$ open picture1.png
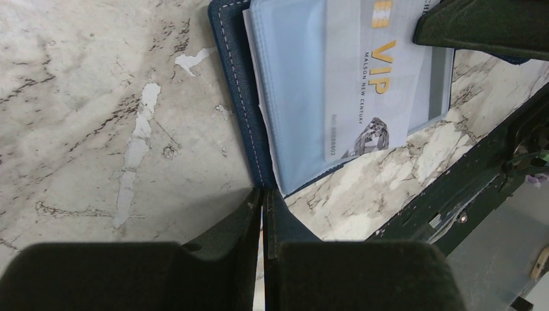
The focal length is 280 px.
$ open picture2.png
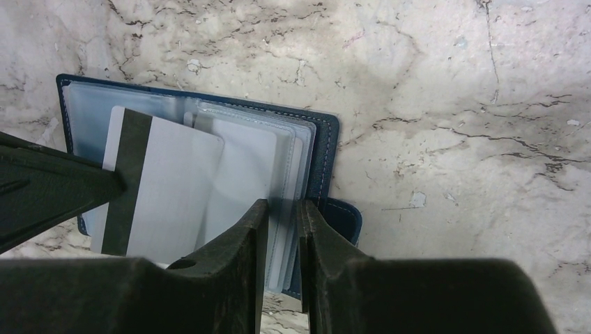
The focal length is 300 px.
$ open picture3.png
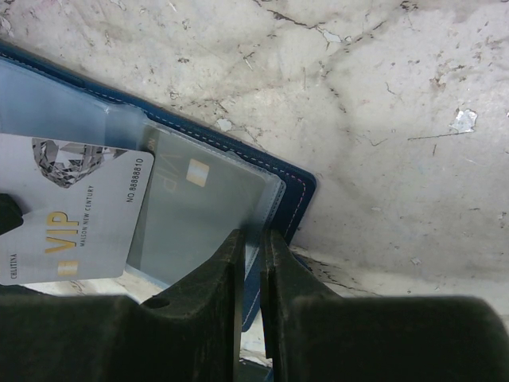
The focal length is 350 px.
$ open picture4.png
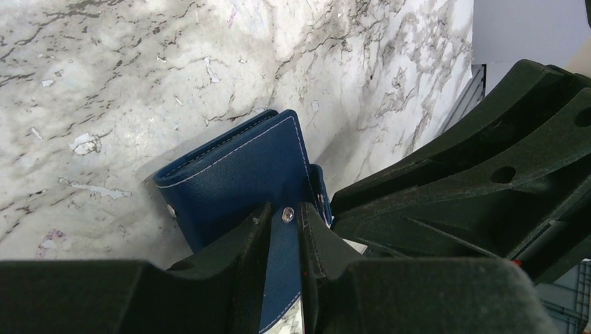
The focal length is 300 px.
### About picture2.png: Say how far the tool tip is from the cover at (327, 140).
About 3.9 cm

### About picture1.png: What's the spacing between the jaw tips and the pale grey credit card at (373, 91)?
About 8.2 cm

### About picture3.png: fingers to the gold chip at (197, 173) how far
About 3.6 cm

